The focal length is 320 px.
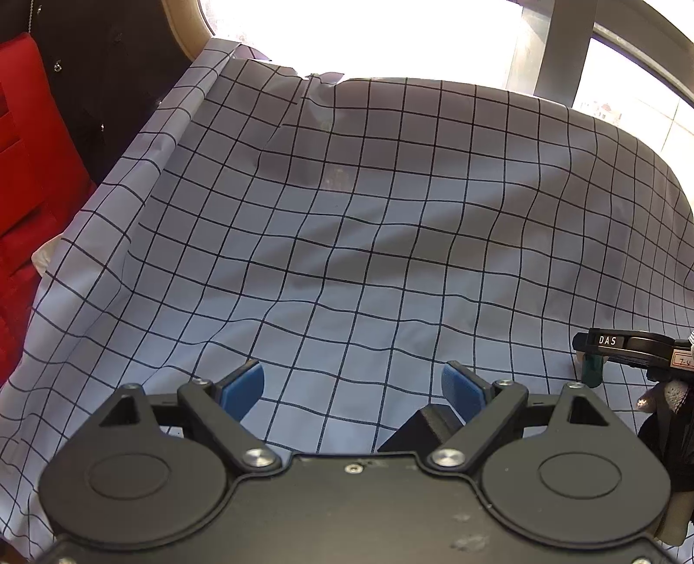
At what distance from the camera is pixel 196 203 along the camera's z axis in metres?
0.300

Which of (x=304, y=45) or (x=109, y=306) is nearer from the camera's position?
(x=109, y=306)

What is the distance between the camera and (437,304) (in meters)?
0.294

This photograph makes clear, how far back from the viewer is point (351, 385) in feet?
0.812

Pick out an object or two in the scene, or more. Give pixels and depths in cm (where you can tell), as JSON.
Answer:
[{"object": "red cushion", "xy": [26, 165]}, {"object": "big checked cloth", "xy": [347, 226], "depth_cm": 31.1}]

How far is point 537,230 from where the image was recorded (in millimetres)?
295

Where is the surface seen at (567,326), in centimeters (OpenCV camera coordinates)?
(22.8, 4.3, 29.1)

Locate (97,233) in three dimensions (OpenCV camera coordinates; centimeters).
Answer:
(-20.3, -4.2, 19.5)

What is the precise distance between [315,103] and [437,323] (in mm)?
257

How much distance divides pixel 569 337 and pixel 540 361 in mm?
54

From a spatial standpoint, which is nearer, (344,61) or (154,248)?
(154,248)

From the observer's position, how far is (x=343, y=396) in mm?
240

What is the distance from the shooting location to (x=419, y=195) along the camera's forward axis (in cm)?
31.5

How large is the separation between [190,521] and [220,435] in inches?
1.09

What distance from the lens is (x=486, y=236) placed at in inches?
11.61

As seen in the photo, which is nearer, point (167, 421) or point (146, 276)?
point (167, 421)

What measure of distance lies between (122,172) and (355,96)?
0.243 metres

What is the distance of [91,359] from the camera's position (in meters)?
0.213
